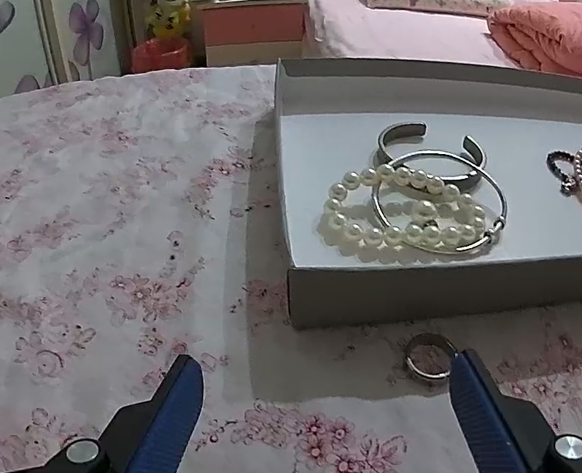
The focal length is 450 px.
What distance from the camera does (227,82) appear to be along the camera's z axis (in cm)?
36.4

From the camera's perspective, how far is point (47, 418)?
0.146 m

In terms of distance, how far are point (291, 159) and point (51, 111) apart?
0.233 meters

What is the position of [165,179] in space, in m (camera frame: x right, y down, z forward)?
(-0.075, -0.033, 0.258)

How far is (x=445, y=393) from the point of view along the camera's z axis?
0.507 ft

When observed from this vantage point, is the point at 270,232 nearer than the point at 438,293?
No

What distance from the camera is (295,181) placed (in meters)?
0.252

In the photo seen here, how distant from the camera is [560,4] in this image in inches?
44.49

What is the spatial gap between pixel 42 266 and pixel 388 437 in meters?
0.183

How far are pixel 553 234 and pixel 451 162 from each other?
8.0 centimetres

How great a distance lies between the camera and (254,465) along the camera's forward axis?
0.450 ft

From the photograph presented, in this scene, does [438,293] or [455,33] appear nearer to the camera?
[438,293]

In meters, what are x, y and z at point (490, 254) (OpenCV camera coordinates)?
(0.098, 0.009, 0.207)

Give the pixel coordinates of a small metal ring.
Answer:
(429, 355)

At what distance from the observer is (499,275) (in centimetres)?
16.0

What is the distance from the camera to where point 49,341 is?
0.173 meters

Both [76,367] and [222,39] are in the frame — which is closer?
[76,367]

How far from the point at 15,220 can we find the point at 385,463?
0.238 m
